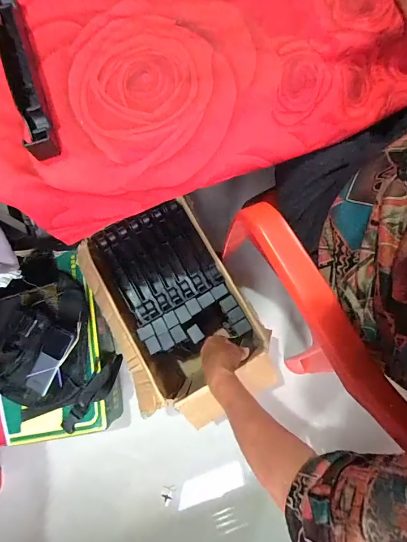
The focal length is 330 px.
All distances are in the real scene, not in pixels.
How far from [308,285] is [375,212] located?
0.093 meters

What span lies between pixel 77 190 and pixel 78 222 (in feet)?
0.212

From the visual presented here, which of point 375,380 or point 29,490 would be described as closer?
point 375,380

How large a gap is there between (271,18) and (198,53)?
9.3 cm

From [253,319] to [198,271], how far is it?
5.41 inches

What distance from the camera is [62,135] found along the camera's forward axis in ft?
1.038

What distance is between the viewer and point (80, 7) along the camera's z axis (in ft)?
1.144

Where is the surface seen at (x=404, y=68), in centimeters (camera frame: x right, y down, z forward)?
(25.6, -25.8, 41.2)

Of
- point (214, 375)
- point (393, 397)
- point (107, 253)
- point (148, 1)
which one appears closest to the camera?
point (393, 397)

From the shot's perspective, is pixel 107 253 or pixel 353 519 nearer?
pixel 353 519

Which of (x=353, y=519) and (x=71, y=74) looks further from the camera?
(x=71, y=74)

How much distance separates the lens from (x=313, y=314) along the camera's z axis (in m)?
0.315

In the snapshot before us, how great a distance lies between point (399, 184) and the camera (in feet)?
0.970

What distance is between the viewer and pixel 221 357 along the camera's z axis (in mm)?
494

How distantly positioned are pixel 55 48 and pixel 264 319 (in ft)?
2.221

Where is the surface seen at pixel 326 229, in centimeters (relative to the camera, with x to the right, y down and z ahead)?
(13.6, -4.6, 36.2)

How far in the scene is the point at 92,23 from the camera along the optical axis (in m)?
0.346

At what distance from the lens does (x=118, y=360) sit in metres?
0.714

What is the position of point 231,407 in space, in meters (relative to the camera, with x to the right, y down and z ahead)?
(0.035, 0.171, 0.417)

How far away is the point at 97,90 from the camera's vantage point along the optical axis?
327 mm

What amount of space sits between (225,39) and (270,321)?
623 mm

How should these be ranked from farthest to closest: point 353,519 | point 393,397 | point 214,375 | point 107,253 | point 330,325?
point 107,253
point 214,375
point 330,325
point 393,397
point 353,519

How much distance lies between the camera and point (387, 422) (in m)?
0.265
